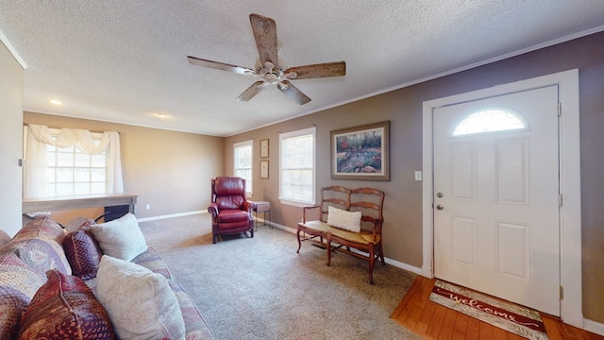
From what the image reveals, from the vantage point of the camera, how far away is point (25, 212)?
291 centimetres

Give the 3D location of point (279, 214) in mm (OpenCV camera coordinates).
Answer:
(-479, 969, 4641)

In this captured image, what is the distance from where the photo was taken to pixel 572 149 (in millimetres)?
1784

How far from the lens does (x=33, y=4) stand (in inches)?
58.6

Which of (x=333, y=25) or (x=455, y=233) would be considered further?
(x=455, y=233)

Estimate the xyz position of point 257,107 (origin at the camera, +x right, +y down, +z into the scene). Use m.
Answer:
(-0.79, -1.10, 3.77)

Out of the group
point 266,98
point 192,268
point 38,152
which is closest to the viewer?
point 192,268

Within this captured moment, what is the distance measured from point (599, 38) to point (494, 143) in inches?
39.3

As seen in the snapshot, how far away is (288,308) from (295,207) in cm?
238

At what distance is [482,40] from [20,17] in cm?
368

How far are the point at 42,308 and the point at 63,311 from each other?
0.12 meters

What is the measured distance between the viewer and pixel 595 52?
1729 millimetres

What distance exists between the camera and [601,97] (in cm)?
170

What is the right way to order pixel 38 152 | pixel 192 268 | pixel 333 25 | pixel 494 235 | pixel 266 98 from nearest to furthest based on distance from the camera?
pixel 333 25
pixel 494 235
pixel 192 268
pixel 266 98
pixel 38 152

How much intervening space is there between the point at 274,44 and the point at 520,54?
7.59 feet

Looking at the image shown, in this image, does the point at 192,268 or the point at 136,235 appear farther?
the point at 192,268

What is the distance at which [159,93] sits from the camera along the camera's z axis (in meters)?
3.11

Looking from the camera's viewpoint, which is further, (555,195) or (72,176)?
(72,176)

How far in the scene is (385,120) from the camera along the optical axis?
115 inches

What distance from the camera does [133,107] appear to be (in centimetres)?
378

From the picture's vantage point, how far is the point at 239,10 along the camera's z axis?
154 centimetres

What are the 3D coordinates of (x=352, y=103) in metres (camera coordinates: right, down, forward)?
(0.78, -1.03, 3.33)

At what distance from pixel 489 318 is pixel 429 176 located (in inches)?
54.5
